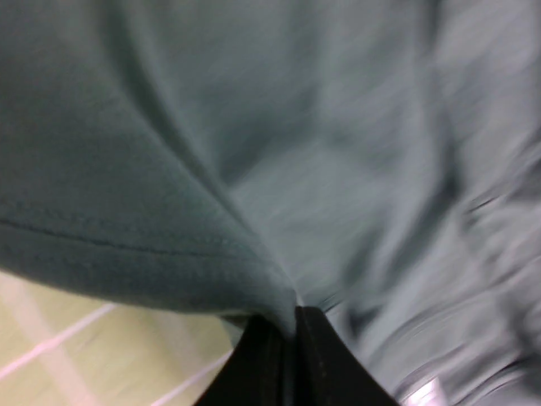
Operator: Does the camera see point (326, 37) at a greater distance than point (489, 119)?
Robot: no
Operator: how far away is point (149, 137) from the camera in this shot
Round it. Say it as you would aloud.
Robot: eighteen centimetres
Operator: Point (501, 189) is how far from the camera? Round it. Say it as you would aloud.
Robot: twenty-five centimetres
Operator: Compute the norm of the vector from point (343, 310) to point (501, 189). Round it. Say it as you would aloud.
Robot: ten centimetres
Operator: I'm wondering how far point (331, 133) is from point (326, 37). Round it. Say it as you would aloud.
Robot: four centimetres
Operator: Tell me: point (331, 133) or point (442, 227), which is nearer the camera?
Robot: point (331, 133)
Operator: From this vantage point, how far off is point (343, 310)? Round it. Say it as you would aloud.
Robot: twenty-three centimetres
